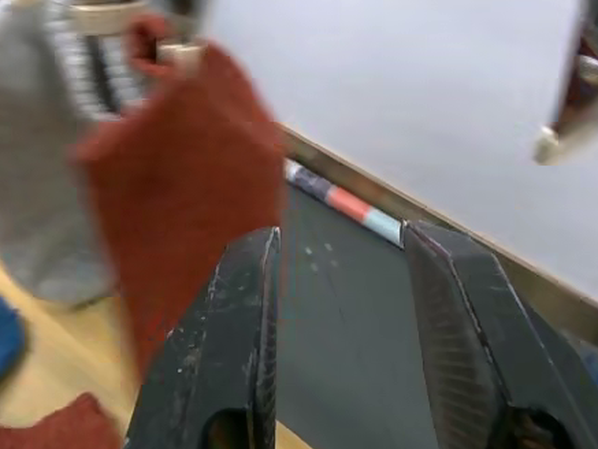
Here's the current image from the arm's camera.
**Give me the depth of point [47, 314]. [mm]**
Around 302 millimetres

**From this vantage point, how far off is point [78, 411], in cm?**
Around 26.2 centimetres

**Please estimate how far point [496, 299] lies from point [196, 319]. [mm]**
Around 39 millimetres

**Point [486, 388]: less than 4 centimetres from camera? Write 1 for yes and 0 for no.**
0

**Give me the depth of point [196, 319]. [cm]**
Around 7.2 centimetres

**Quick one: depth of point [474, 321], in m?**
Around 0.068 metres

